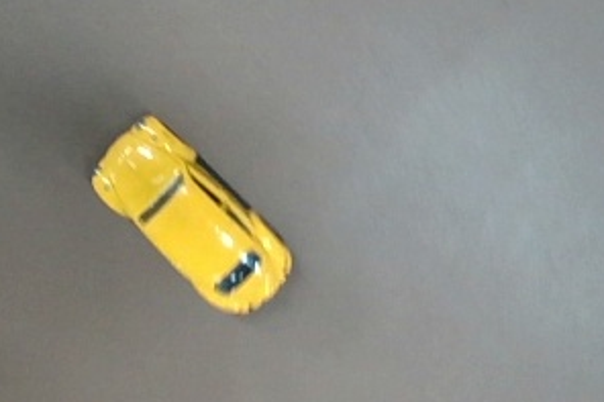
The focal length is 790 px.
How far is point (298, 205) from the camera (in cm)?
39.0
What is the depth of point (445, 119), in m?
0.38
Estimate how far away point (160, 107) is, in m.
0.39
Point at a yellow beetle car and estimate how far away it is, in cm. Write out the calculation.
Pixel: (149, 178)
Opposite edges: (114, 142), (273, 295)
Apparent size = √((273 - 114)² + (295 - 142)²) = 221 px
Real size ≈ 10.1 cm
Depth = focal length × real size / apparent size = 790 × 10.1 / 221 = 36.1 cm
